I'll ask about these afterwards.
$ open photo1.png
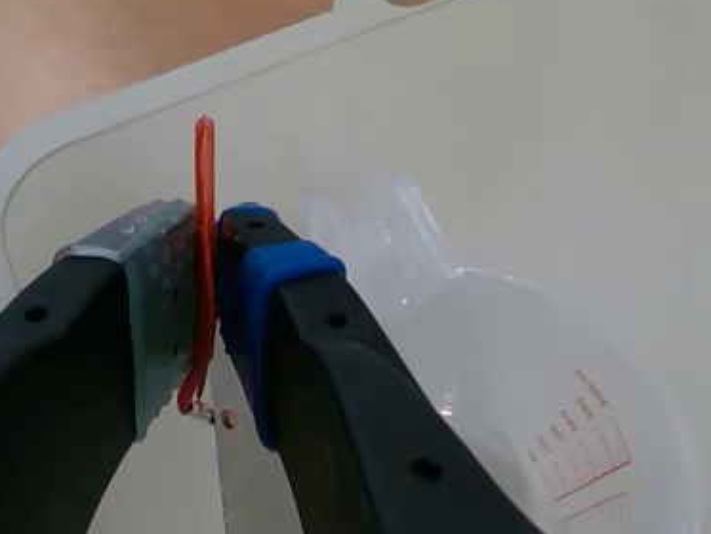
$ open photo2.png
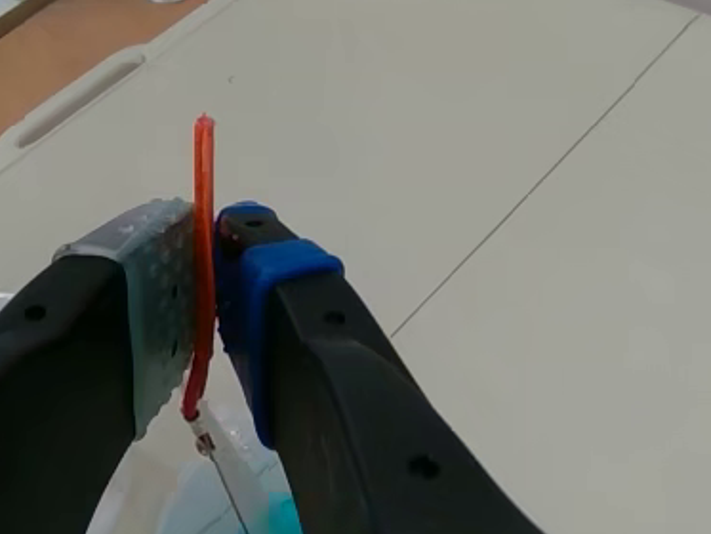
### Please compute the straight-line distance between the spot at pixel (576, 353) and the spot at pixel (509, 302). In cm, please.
I'd say 3.7 cm.

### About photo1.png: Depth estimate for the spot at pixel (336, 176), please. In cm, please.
The camera is 30.5 cm from the spot at pixel (336, 176).

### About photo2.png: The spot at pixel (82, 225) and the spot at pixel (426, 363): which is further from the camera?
The spot at pixel (82, 225) sits farther back.

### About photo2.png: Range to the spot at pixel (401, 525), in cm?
I'd say 6.1 cm.

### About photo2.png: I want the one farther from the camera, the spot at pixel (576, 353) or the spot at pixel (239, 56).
the spot at pixel (239, 56)

